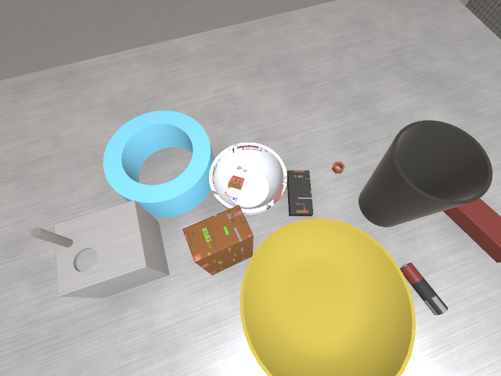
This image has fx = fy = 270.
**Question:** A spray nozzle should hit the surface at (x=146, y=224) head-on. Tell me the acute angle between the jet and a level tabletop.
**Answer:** About 0°

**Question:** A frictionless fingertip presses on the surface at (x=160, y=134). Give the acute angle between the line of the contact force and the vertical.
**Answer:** About 90°

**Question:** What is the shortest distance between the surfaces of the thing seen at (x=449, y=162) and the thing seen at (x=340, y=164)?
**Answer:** About 3 centimeters

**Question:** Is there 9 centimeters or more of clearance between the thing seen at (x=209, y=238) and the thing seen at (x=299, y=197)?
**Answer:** No

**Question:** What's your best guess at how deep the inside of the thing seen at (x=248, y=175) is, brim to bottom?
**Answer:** About 3 centimeters

